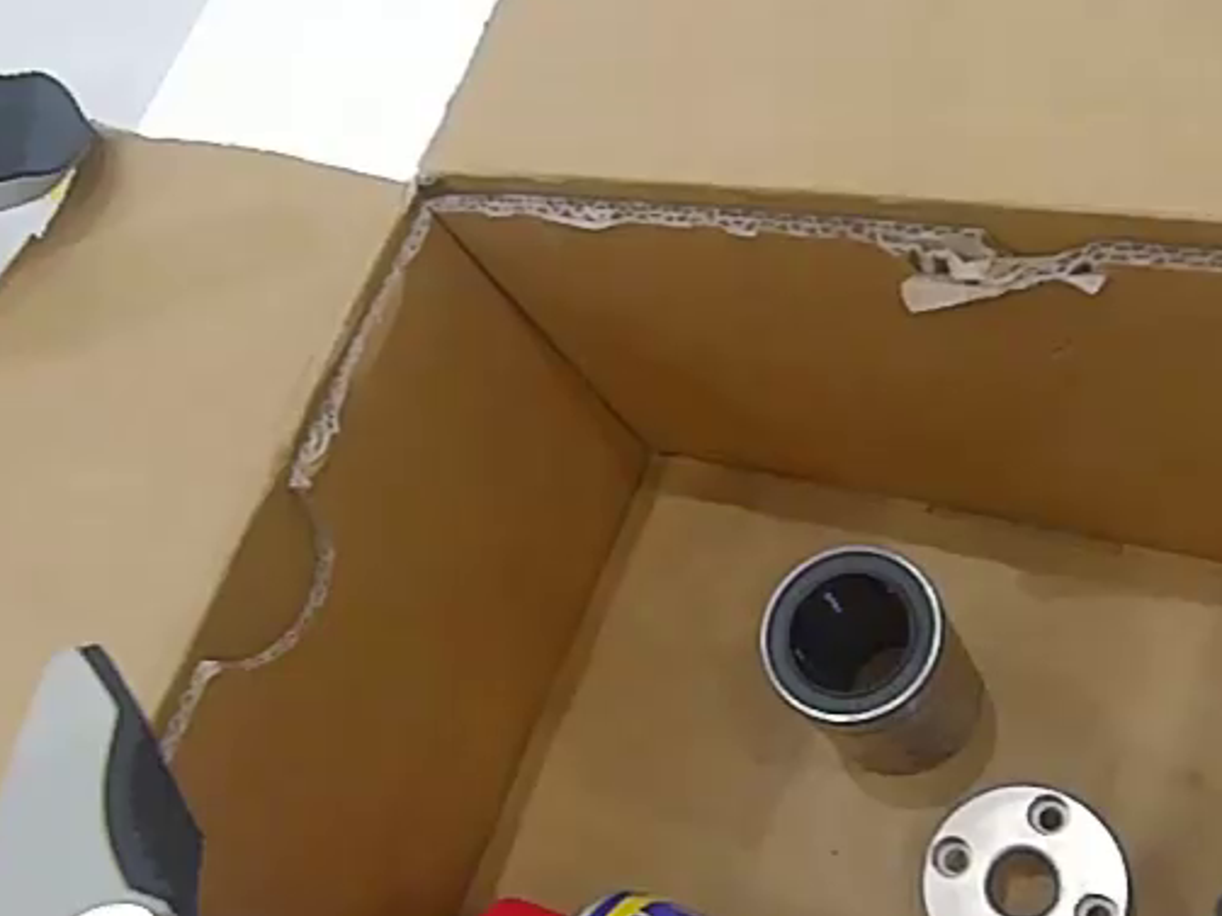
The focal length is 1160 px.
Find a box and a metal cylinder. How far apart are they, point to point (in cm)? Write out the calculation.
Box: pixel (1218, 217), depth ≈ 22.3 cm
Metal cylinder: pixel (861, 645), depth ≈ 33.7 cm
Offset in the image plane ≈ 10.6 cm
Depth offset = 33.7 − 22.3 = 11.4 cm
Distance = √(offset in the image plane² + depth offset²) = √(10.6² + 11.4²) = 15.6 cm
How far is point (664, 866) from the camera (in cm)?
38.9
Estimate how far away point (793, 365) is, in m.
0.33
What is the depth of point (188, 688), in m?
0.29
